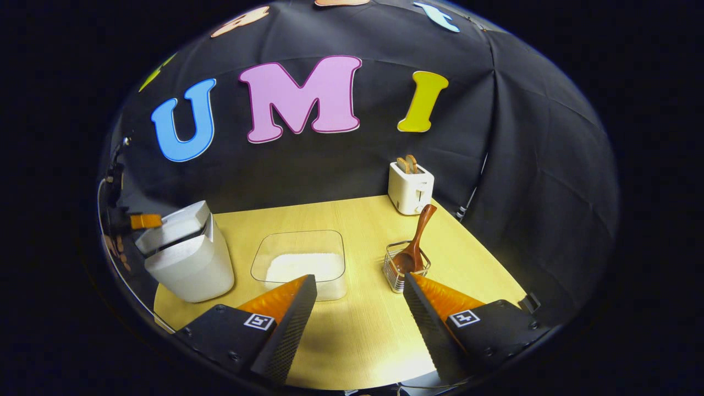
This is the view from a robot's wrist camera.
1. Please tell me the depth of the point at x=384, y=181 as seen from the camera.
Options: 172.2 centimeters | 114.9 centimeters | 76.7 centimeters
76.7 centimeters
2. Tell me if the white toaster at x=410, y=187 is farther away than the wooden spoon at x=416, y=248.
Options: Yes | No
Yes
3. What's the straight distance from the white toaster at x=410, y=187 over to the wooden spoon at x=416, y=248?
Options: 115.1 centimeters | 226.2 centimeters | 58.6 centimeters | 29.8 centimeters
29.8 centimeters
4. Give me the range from the camera to the light wooden table at x=363, y=335.
Options: 43.4 centimeters | 15.4 centimeters | 9.2 centimeters | 25.9 centimeters
25.9 centimeters
